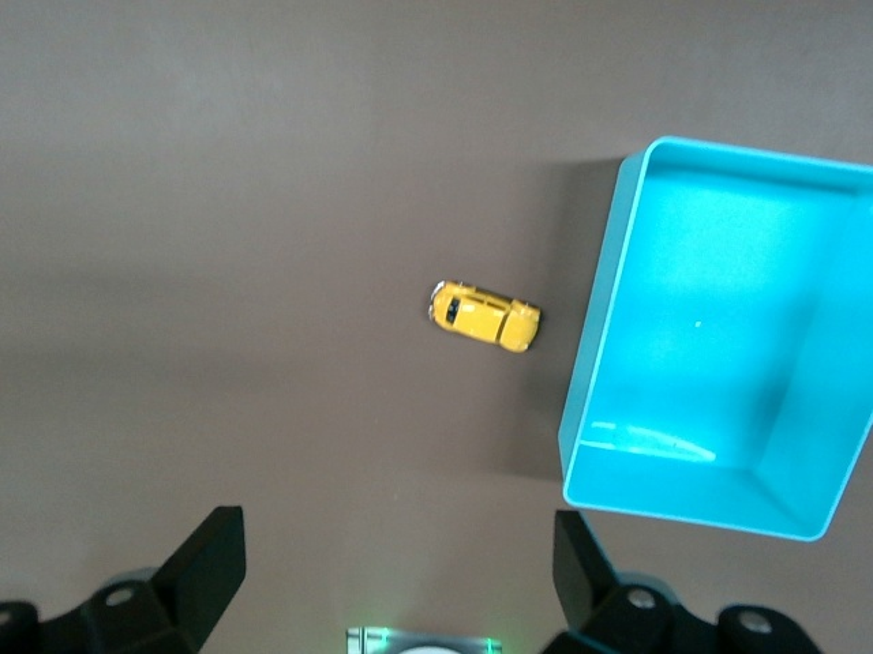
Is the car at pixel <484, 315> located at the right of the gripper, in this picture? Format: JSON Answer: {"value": true}
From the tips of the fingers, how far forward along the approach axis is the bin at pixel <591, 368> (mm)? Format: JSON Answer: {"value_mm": 247}
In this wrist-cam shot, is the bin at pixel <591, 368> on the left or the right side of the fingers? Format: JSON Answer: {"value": "right"}
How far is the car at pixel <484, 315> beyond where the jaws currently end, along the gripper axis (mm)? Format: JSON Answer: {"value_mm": 334}
